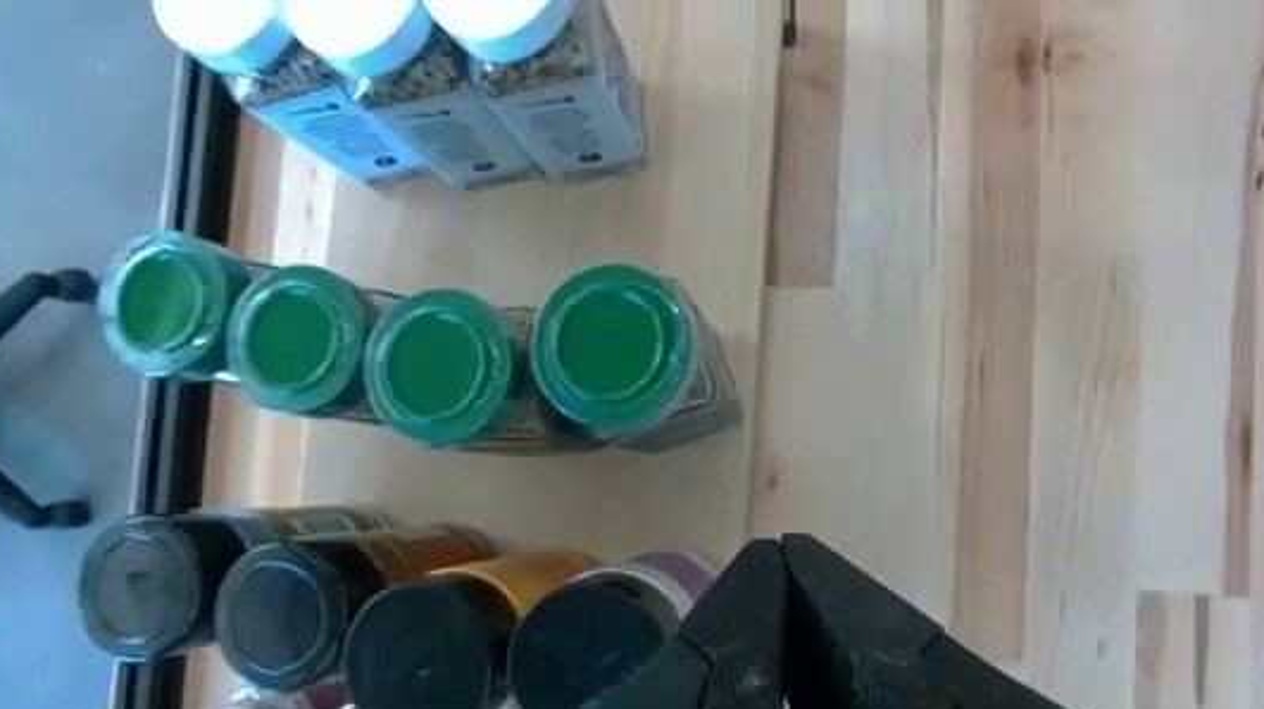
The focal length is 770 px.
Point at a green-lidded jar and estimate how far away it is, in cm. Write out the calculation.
Pixel: (177, 277)
Opposite edges: (148, 375), (196, 238)
Apparent size = sqrt((196 - 148)**2 + (375 - 238)**2) = 145 px
Physical size ~ 4.4 cm
Distance = focal length * physical size / apparent size = 770 * 4.4 / 145 = 23.4 cm
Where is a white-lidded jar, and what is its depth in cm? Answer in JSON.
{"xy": [424, 84], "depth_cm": 25.2}
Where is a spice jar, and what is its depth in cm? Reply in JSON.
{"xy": [551, 72], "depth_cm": 24.4}
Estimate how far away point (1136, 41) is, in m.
0.335
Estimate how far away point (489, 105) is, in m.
0.261
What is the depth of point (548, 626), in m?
0.199
